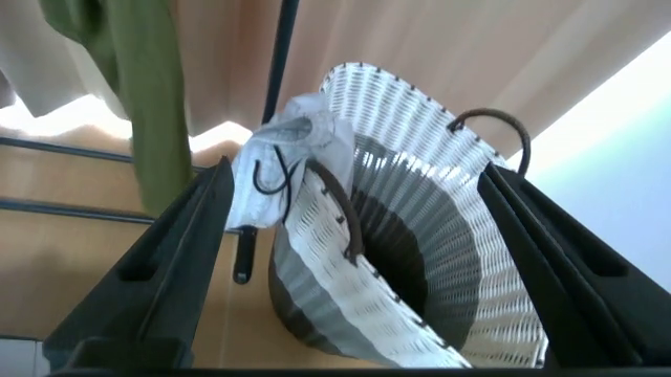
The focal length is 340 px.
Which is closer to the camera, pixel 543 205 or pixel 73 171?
pixel 543 205

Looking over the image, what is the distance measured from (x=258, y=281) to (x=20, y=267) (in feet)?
1.450

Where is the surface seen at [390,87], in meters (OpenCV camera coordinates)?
(0.103, -0.189, 0.620)

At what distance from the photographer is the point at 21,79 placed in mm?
753

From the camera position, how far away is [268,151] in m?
0.419

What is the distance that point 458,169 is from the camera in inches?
23.27

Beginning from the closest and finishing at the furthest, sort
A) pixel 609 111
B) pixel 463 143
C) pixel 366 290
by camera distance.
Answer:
pixel 366 290 < pixel 463 143 < pixel 609 111

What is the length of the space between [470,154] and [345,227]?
0.981ft

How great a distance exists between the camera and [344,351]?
0.582 meters

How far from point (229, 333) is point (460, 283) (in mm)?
461

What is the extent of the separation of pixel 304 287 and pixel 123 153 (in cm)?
55.5

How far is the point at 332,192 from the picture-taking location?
14.39 inches

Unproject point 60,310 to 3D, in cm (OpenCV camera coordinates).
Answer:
(-50.5, 22.0, 61.9)

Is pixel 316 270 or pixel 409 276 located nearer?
pixel 316 270

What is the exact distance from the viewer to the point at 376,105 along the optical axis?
658mm

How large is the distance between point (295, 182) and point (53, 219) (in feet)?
1.936

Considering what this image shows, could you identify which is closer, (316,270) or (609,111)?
(316,270)

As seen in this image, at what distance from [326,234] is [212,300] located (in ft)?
1.337

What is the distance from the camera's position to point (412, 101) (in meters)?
0.611

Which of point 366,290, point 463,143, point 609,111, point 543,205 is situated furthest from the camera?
point 609,111

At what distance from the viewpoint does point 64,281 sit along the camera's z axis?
0.640 m

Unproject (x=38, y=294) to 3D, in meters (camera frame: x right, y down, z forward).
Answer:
(-0.546, 0.191, 0.620)

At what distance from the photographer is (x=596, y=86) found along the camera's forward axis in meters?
0.826
